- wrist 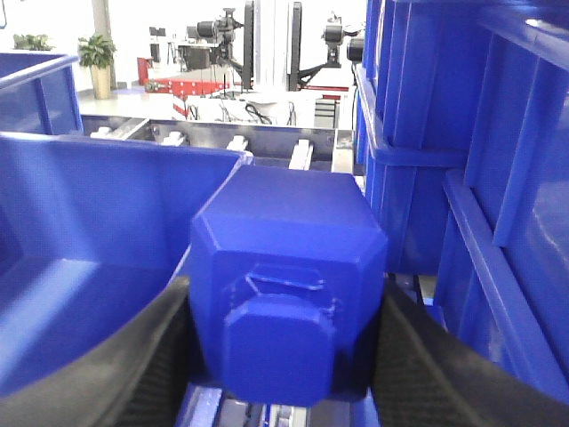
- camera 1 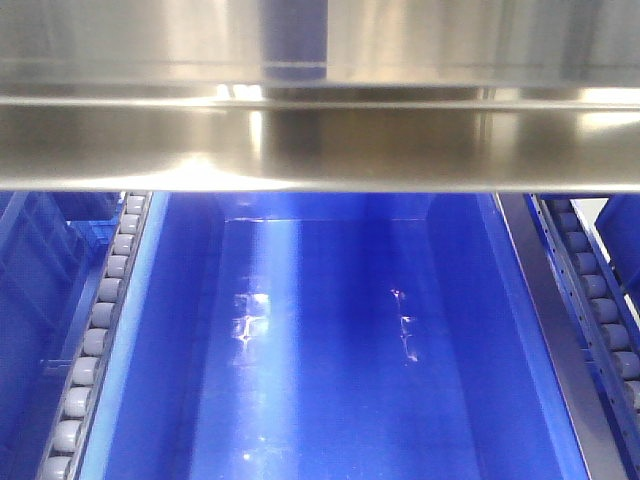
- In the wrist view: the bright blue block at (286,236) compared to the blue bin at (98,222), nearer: bright blue block
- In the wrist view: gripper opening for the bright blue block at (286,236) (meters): 0.044
